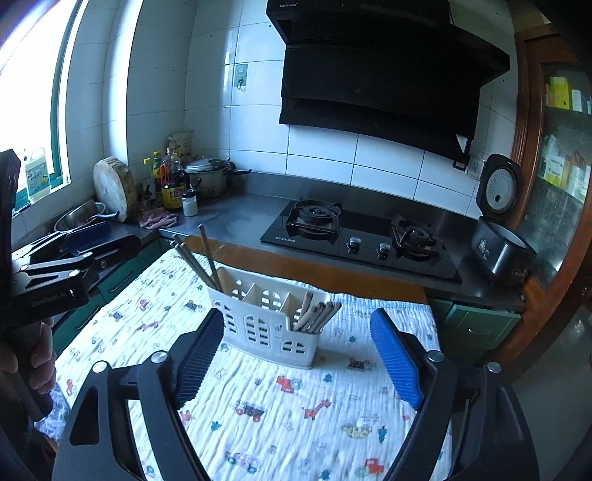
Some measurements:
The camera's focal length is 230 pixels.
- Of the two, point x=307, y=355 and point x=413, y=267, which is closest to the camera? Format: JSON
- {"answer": "point x=307, y=355"}
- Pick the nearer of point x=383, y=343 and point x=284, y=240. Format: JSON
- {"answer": "point x=383, y=343"}
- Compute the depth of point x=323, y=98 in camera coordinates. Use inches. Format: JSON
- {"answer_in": 31.4}
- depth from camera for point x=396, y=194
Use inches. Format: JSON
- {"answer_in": 40.1}
